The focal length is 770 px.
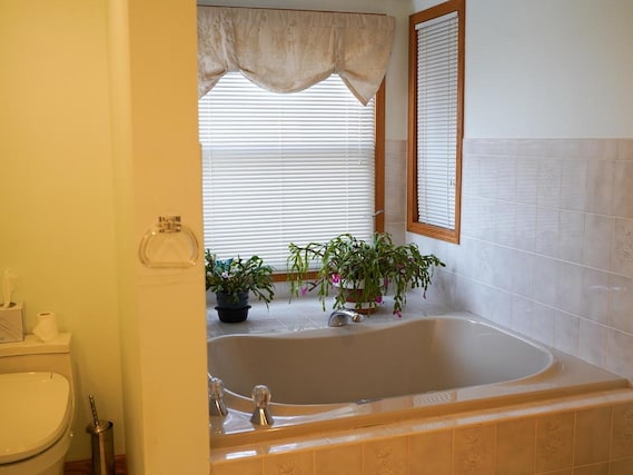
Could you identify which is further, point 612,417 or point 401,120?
point 401,120

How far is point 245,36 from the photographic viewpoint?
4.06 m

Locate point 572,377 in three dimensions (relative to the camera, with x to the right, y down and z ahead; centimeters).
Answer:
(100, 55, 301)

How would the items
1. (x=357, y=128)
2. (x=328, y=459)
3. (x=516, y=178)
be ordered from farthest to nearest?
(x=357, y=128), (x=516, y=178), (x=328, y=459)

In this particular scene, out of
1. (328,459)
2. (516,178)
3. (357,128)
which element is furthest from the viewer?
(357,128)

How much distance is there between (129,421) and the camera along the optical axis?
2.95m

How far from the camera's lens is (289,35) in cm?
414

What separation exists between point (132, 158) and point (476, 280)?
7.23 ft

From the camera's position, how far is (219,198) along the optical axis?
4212 mm

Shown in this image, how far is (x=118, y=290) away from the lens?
3.19 meters

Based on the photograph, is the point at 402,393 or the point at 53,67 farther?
the point at 402,393

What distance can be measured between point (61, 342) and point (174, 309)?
94 cm

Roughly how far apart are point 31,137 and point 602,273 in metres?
2.33

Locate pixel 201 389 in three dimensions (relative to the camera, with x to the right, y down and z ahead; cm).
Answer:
(-35, 47, 236)

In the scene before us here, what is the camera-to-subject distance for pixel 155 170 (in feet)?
7.35

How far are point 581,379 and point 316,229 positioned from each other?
1886 millimetres

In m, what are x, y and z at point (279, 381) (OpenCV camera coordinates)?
(-0.17, 0.68, 3.65)

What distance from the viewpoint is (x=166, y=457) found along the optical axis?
2.35 metres

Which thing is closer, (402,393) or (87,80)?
(87,80)

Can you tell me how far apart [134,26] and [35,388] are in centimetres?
141

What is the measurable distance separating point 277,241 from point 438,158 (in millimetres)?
1012

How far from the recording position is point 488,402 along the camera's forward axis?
282 cm

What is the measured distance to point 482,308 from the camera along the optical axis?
389 cm
